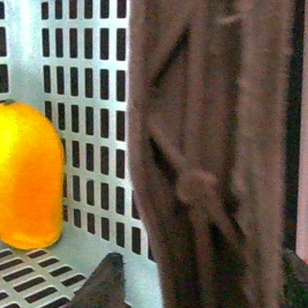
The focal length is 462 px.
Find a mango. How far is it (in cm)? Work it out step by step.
Position in the image: (20, 175)
Endpoints: (20, 103), (20, 249)
Size in pixels = 249 - 103 = 146 px
Real size ≈ 10.9 cm
Distance from the camera = focal length × real size / size in pixels = 462 × 10.9 / 146 = 34.5 cm
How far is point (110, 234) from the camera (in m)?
0.35
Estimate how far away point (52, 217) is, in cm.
34.7
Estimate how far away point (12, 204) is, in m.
0.32
